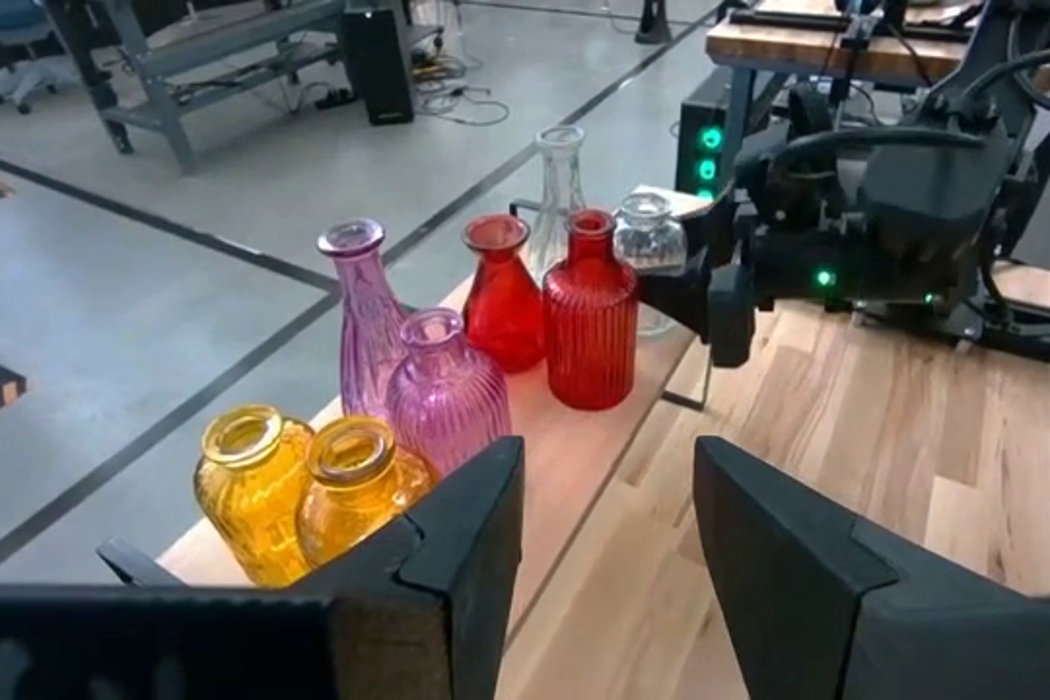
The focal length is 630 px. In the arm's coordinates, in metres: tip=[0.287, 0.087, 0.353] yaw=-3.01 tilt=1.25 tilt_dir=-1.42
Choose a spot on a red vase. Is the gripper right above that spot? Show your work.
Red vase: pixel (588, 282)
Where the gripper would land: below the picture
Gap right in the picture ≈ 0.000 m
Gap up in the picture ≈ 0.241 m
Picture right, in the arm's axes = (cos(yaw), sin(yaw)) = (cos(-3.01), sin(-3.01)) = (-0.991, -0.131)
Picture up, in the arm's axes = (-sin(yaw), cos(yaw)) = (0.131, -0.991)
Move = gap right × picture right + gap up × picture up = 0.000 × (-0.991, -0.131) + 0.241 × (0.131, -0.991) = (0.032, -0.239) m
Target = tip + move = (0.287, 0.087) + (0.032, -0.239) = (0.319, -0.152) m
Length of the move = √(0.032² + (-0.239)²) = 0.241 m
Lined up (within 0.02 m)? 0.241 ≥ 0.02, so no
